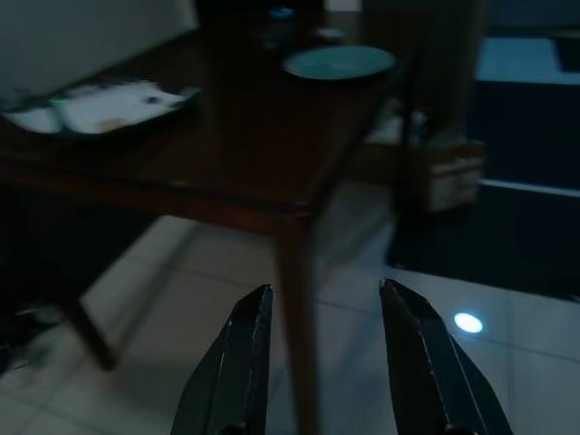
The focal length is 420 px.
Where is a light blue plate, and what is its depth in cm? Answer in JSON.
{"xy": [341, 61], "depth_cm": 85.0}
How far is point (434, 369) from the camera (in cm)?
7.5
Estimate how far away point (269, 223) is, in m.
0.507
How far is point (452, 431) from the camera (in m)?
0.066
